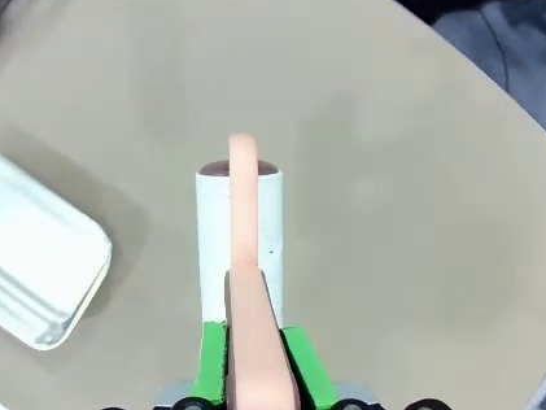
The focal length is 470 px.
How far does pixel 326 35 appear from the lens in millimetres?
451

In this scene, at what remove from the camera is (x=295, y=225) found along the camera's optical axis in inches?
17.77

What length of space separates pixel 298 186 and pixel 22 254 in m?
0.28

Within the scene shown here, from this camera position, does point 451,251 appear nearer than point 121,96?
No

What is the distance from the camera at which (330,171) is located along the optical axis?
0.45 meters

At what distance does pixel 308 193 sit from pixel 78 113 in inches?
9.31

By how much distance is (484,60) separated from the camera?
135.8cm

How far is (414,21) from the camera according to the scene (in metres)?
0.46

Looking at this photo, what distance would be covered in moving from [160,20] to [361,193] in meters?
0.26

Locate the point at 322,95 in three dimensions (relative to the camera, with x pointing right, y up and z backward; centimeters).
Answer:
(4.8, 10.8, -45.1)

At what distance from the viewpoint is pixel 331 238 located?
457mm

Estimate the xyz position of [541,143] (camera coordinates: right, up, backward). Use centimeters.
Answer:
(31.5, 7.6, -48.8)

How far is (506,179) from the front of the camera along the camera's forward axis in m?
0.48

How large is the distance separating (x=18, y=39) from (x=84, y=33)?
7.3 centimetres

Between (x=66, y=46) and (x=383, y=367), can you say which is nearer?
(x=66, y=46)

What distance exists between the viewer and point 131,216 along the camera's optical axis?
1.414ft

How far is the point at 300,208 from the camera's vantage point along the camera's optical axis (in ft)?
1.48

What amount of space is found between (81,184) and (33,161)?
0.06 m

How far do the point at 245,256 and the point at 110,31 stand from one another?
1.106 ft

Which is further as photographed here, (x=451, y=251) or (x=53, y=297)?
(x=451, y=251)

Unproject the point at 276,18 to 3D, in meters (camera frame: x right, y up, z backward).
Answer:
(0.004, 0.186, -0.444)
